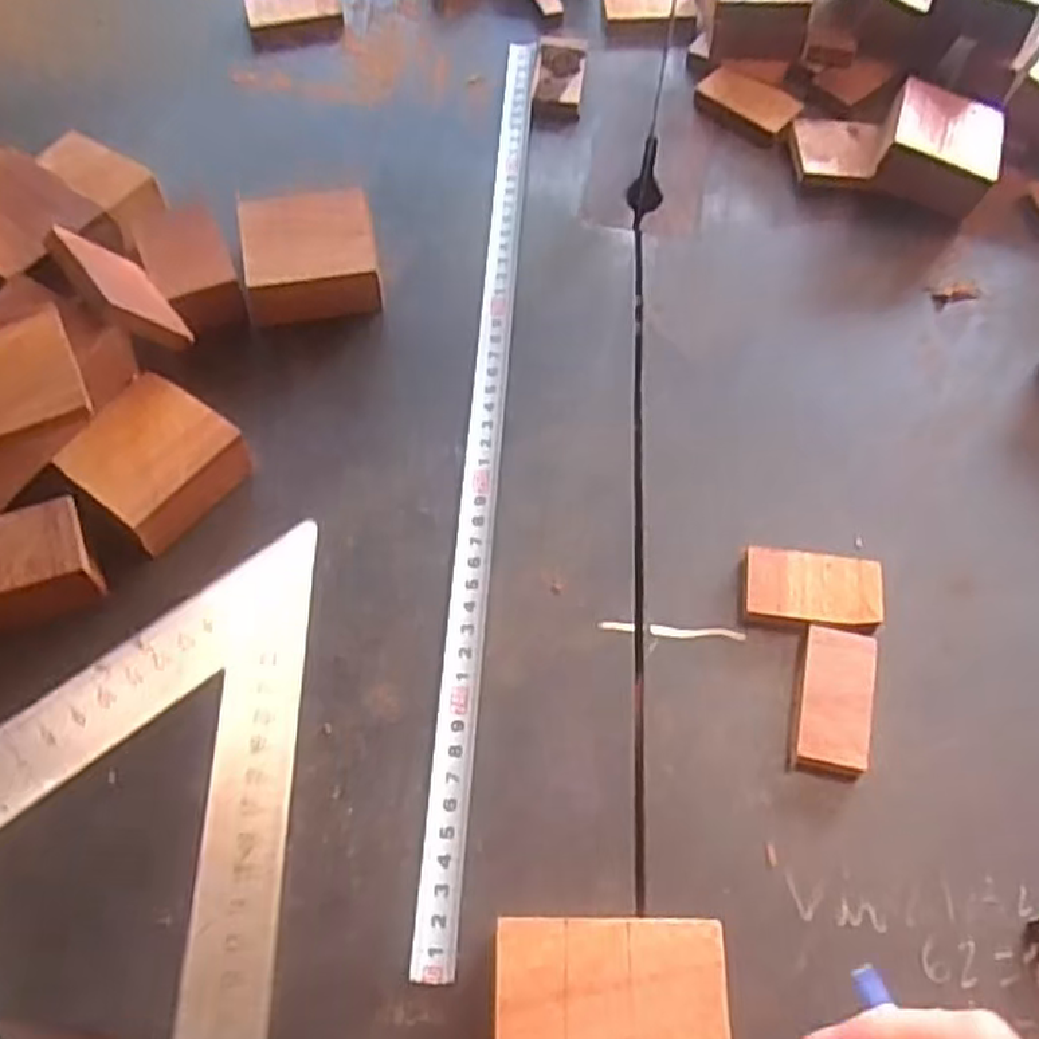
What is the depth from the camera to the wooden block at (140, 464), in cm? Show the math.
Edges: (214, 410), (110, 516)
Physical size parallel to the image plane ~ 6.3 cm
Size in the image = sqrt((214 - 110)**2 + (516 - 410)**2) = 148 px
Focal length ~ 1000 px
Depth = focal length * physical size / size in the image = 1000 * 6.3 / 148 = 42.6 cm
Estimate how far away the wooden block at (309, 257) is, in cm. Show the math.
Edges: (242, 265), (377, 248)
Physical size parallel to the image plane ~ 6.5 cm
Size in the image = sqrt((377 - 242)**2 + (265 - 248)**2) = 136 px
Depth = focal length * physical size / size in the image = 1000 * 6.5 / 136 = 47.8 cm
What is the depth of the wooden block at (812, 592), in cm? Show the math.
Edges: (741, 584), (883, 593)
Physical size parallel to the image plane ~ 5.8 cm
Size in the image = sqrt((883 - 741)**2 + (593 - 584)**2) = 142 px
Depth = focal length * physical size / size in the image = 1000 * 5.8 / 142 = 40.8 cm
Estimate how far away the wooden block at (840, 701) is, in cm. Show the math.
Edges: (844, 631), (827, 773)
Physical size parallel to the image plane ~ 5.5 cm
Size in the image = sqrt((844 - 827)**2 + (773 - 631)**2) = 143 px
Depth = focal length * physical size / size in the image = 1000 * 5.5 / 143 = 38.5 cm
